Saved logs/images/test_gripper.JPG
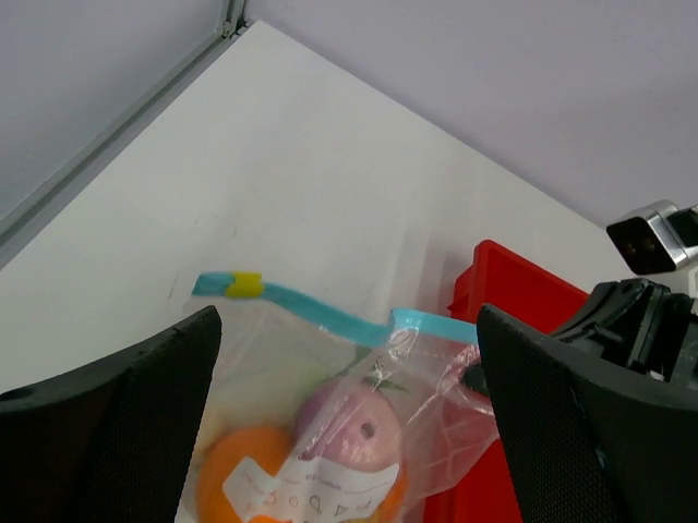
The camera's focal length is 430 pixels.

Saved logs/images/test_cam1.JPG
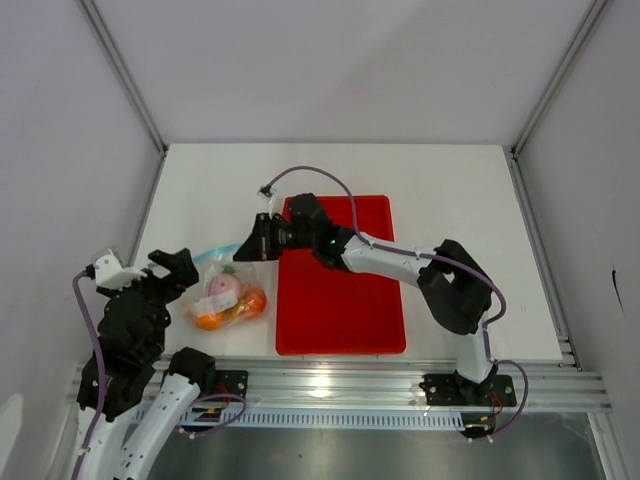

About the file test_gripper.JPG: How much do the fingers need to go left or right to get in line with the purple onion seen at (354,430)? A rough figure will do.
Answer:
3 mm to the right
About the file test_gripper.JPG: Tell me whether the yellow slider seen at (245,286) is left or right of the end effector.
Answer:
left
